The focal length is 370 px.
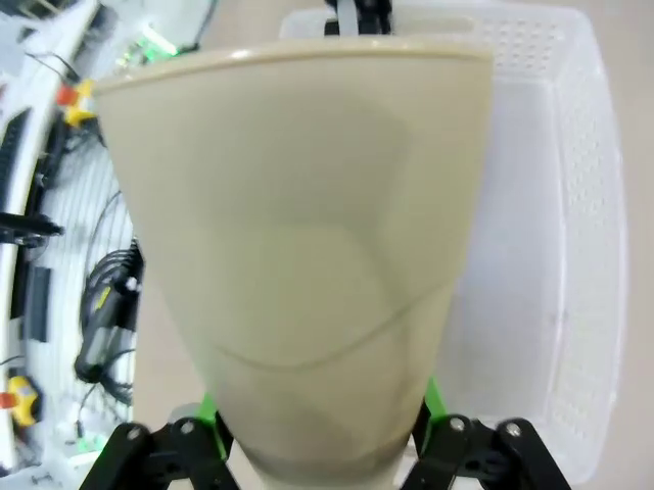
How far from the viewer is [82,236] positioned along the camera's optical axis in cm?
56.7

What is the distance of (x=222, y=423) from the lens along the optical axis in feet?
0.340

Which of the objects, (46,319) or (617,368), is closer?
(617,368)

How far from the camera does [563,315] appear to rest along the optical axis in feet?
0.709

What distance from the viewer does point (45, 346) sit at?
572 mm

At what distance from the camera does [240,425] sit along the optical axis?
94mm

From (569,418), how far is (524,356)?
0.055 m

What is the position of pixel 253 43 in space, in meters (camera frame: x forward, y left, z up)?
(0.327, 0.076, 0.218)

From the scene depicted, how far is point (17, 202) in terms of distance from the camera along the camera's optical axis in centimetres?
58.0

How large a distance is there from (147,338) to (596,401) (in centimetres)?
35.2

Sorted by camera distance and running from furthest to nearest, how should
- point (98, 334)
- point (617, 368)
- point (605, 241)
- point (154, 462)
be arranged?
point (98, 334), point (605, 241), point (617, 368), point (154, 462)

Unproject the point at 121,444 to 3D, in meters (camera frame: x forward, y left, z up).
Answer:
(0.079, 0.055, -0.050)

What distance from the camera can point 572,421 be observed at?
0.596ft

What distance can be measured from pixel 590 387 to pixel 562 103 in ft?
0.672

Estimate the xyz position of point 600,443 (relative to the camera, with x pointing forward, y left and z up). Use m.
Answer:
(0.135, -0.139, -0.095)

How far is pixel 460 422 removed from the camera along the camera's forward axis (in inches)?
3.70

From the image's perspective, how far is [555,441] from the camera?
0.195m

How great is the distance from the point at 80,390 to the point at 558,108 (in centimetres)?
76.9

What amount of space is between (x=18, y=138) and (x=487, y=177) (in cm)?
93.2

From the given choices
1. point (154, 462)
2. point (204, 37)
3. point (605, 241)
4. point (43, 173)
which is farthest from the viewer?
point (43, 173)

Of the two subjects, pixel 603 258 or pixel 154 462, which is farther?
pixel 603 258

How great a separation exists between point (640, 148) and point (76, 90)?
0.828 m
